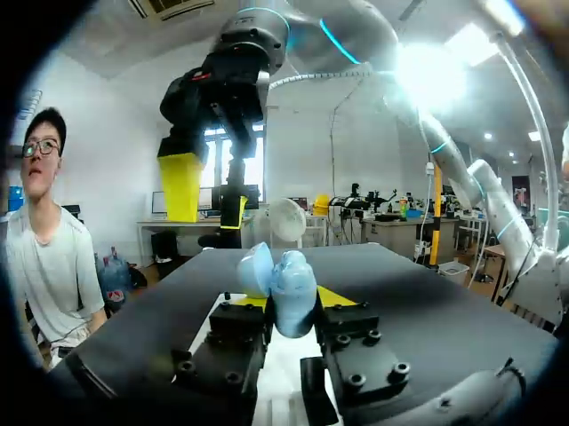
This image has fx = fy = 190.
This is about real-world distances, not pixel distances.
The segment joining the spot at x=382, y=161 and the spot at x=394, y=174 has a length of 11.2 in.
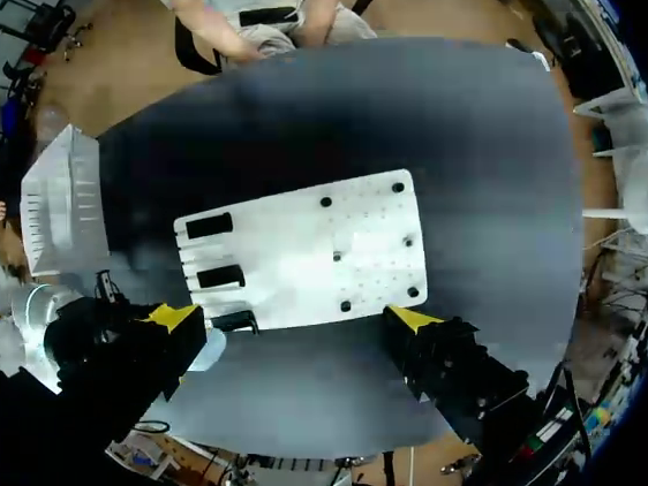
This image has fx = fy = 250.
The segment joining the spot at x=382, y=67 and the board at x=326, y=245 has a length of 9.2 in.
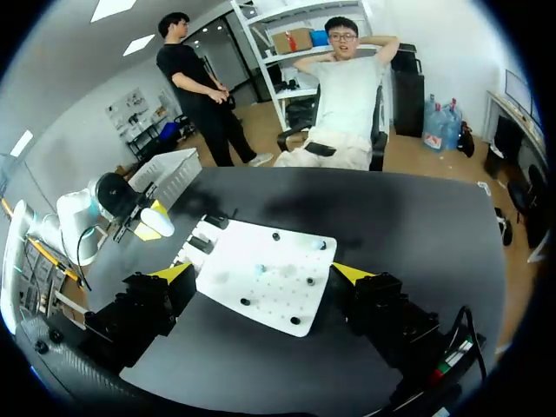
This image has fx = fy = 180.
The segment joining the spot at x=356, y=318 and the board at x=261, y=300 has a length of 8.2 in.
